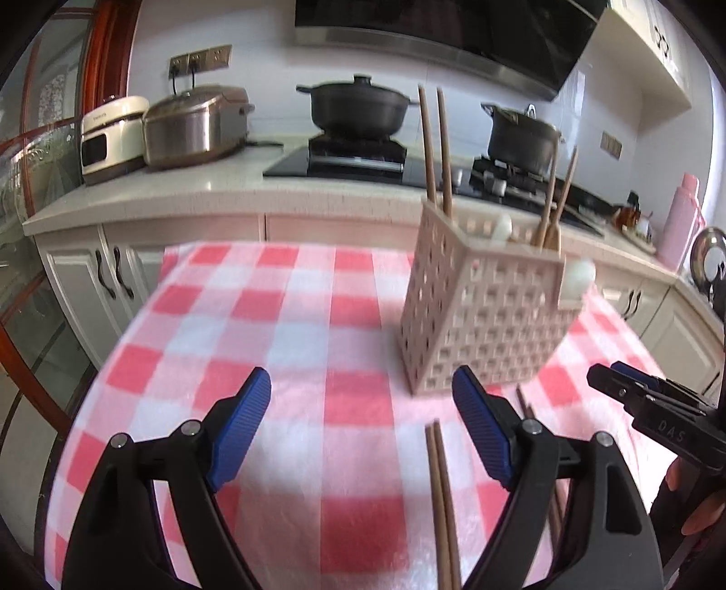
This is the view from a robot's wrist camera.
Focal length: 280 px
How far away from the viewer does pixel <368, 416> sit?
Approximately 211 mm.
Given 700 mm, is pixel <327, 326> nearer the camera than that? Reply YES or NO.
YES
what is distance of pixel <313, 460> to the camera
175 mm or so.
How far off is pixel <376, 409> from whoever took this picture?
Looks like 218 mm.
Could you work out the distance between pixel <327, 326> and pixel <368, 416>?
Roughly 113 mm in a straight line.
